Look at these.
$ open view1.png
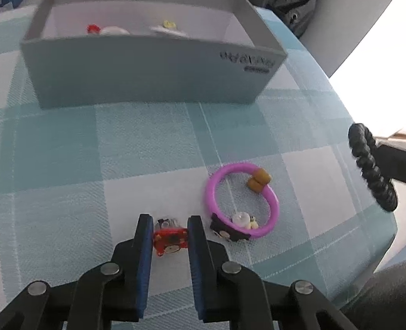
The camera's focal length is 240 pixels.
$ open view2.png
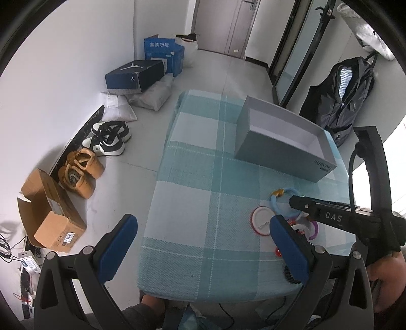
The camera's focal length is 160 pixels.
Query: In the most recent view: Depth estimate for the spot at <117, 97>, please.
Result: roughly 0.749 m
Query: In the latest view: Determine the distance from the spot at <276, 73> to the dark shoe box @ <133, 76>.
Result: roughly 1.694 m
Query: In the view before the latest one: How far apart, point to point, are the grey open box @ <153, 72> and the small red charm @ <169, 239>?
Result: roughly 0.105 m
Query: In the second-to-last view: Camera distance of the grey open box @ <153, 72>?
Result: roughly 0.147 m
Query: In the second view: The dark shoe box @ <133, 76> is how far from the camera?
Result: roughly 0.675 m
